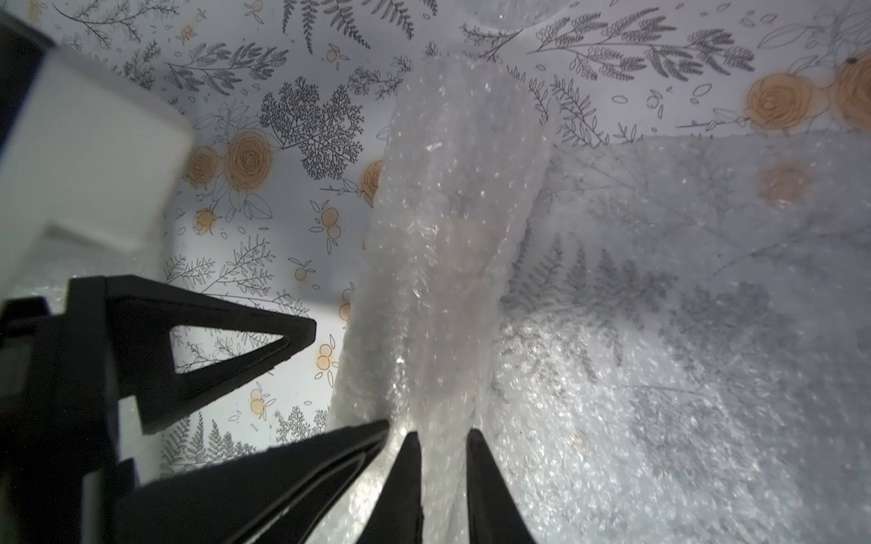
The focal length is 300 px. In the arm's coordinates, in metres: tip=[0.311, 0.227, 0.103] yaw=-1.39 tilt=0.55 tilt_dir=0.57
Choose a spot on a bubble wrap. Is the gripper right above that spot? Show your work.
Bubble wrap: pixel (452, 199)
Where the gripper would land: (475, 371)
Error right in the picture ≈ -0.003 m
Error up in the picture ≈ 0.082 m
Picture right, in the arm's axes = (cos(yaw), sin(yaw)) = (cos(-1.39), sin(-1.39)) = (0.180, -0.984)
Picture up, in the arm's axes = (-sin(yaw), cos(yaw)) = (0.984, 0.180)
Move = error right × picture right + error up × picture up = -0.003 × (0.180, -0.984) + 0.082 × (0.984, 0.180) = (0.080, 0.018) m
Goal = tip + move = (0.311, 0.227) + (0.080, 0.018) = (0.391, 0.245) m
Length of the move = √(0.080² + 0.018²) = 0.082 m
Lined up (within 0.02 m)? 0.082 ≥ 0.02, so no
